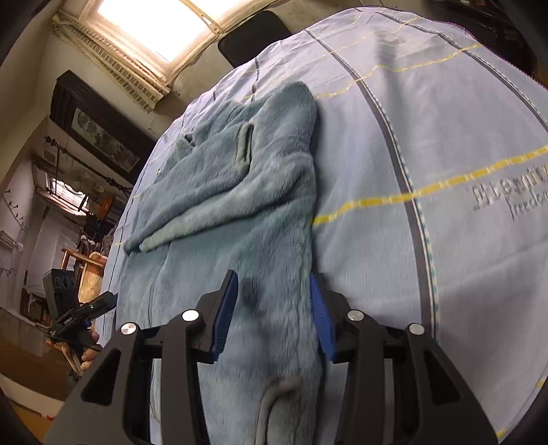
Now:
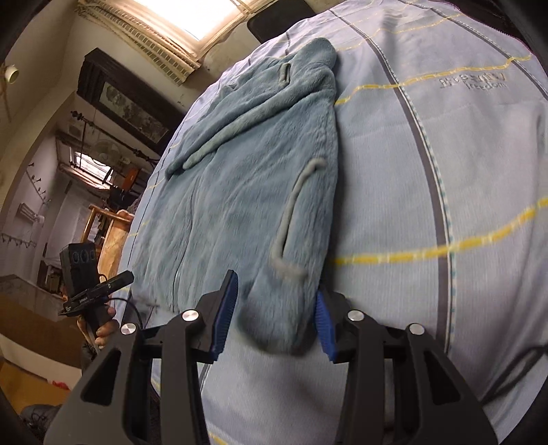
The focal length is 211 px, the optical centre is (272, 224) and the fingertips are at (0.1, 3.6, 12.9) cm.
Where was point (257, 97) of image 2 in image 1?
[209, 184]
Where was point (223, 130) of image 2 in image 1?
[172, 223]
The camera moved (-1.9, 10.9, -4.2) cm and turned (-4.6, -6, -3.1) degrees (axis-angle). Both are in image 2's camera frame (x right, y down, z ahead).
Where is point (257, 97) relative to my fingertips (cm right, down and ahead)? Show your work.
Match in image 1: (209, 184)
Lens distortion: too large to triangulate
Depth by eye: about 23.6 cm
Right of the camera: about -1.9 cm
Down from the camera: about -16.4 cm
Offset = (right, down, depth) - fingertips = (-1.9, -16.4, 23.6) - (0.1, 3.6, 12.9) = (-2.0, -20.0, 10.7) cm
If I closed now, would that point be between the fingertips? no
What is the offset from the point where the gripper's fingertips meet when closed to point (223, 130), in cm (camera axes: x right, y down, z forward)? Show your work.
Match in image 1: (172, 223)
Lens distortion: too large to triangulate
Depth by eye: about 27.1 cm
Right of the camera: about -6.9 cm
Down from the camera: about -13.3 cm
Offset = (right, down, depth) - fingertips = (-6.9, -13.3, 27.1) - (0.1, 3.6, 12.9) = (-7.0, -16.9, 14.2) cm
If I closed now, would that point be between the fingertips? no
